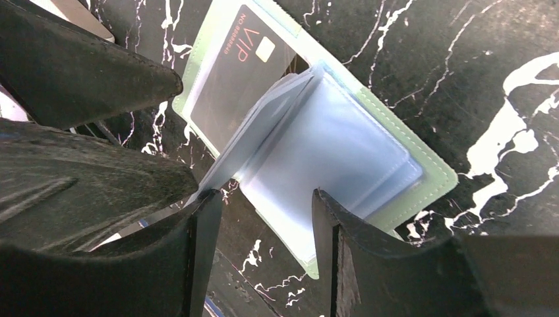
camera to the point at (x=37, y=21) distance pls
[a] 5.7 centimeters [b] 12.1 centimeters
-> [b] 12.1 centimeters
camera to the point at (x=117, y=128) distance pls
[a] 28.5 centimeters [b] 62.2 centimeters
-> [a] 28.5 centimeters
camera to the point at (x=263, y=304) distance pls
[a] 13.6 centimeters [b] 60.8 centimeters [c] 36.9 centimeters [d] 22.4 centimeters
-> [d] 22.4 centimeters
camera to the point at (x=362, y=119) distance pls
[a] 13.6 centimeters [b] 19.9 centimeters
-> [a] 13.6 centimeters
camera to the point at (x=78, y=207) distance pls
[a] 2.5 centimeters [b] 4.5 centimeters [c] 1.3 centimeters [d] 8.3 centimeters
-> [d] 8.3 centimeters
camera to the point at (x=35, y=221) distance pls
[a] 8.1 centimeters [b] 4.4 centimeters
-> [a] 8.1 centimeters
